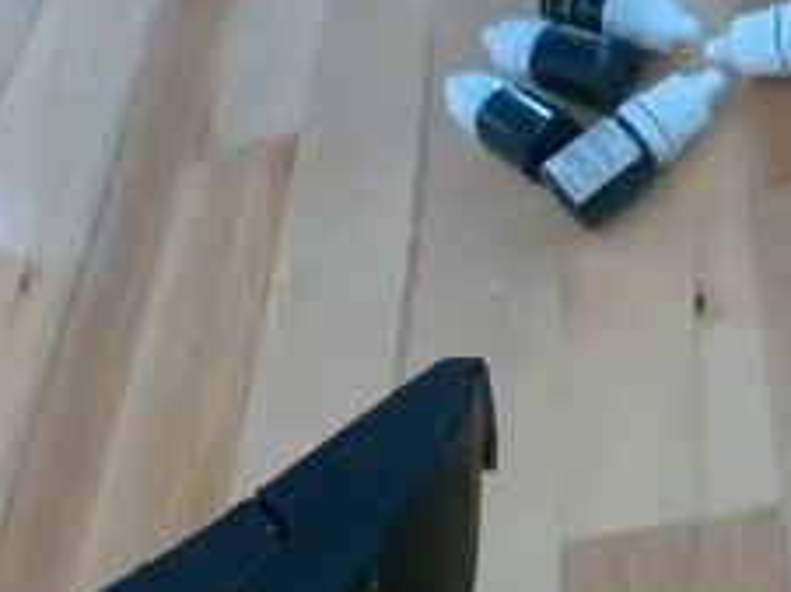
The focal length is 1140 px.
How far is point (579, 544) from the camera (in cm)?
22.7
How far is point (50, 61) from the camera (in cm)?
44.4
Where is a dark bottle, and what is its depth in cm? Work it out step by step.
Pixel: (603, 169)
Edges: (564, 202), (721, 73)
Span in the image = √((721 - 564)² + (202 - 73)²) = 203 px
Real span ≈ 5.0 cm
Depth = focal length · real span / span in the image = 1140 · 5.0 / 203 = 28.1 cm
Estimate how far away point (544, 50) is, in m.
0.295
